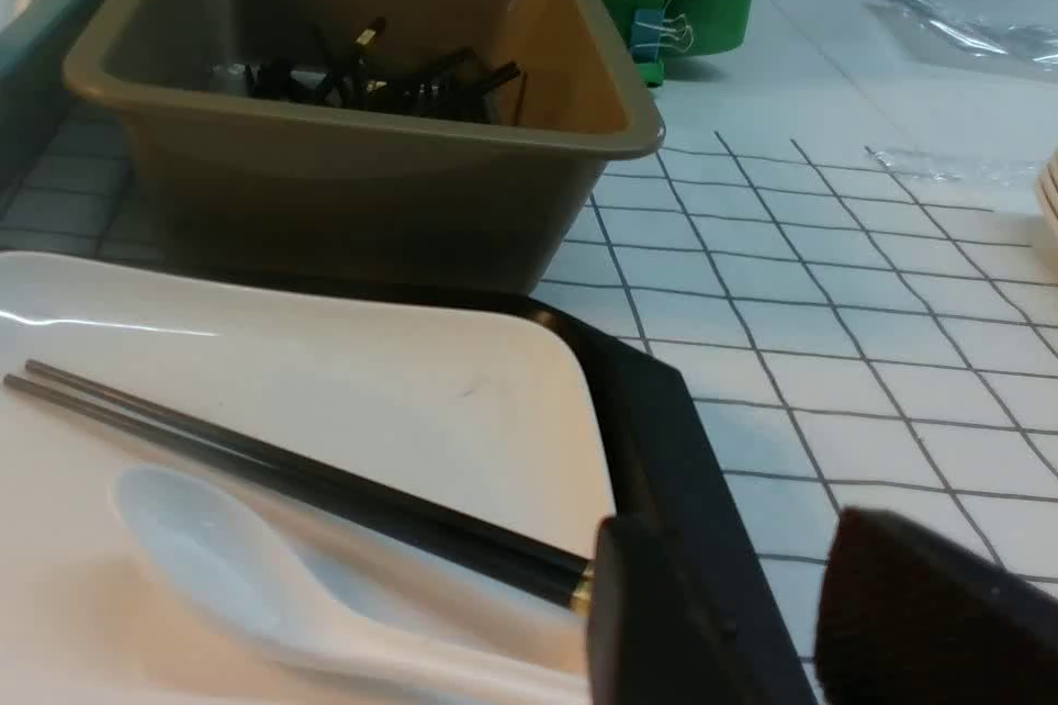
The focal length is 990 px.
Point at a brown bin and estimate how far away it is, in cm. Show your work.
Position in the image: (368, 189)
Edges: (65, 76), (662, 121)
Span in pixels = √((662 - 65)² + (121 - 76)²) = 599 px
True span ≈ 22.3 cm
Depth = focal length · true span / span in pixels = 990 · 22.3 / 599 = 36.9 cm
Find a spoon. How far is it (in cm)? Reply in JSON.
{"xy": [236, 563], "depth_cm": 28.9}
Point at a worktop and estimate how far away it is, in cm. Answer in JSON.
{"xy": [873, 354], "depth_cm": 42.2}
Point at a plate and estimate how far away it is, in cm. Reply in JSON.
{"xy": [379, 377], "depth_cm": 36.2}
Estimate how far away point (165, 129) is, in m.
0.36
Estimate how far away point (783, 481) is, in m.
0.35
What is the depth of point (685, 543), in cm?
28.4
